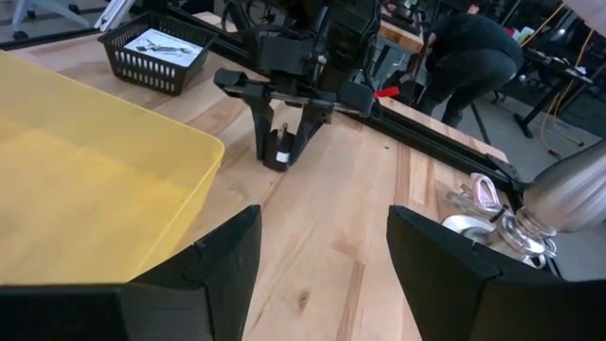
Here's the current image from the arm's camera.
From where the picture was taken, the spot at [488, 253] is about 7 centimetres away.
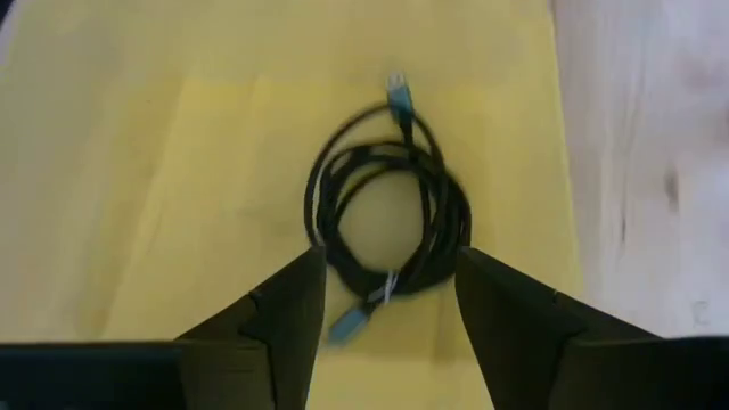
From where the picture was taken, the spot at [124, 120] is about 23 centimetres away.
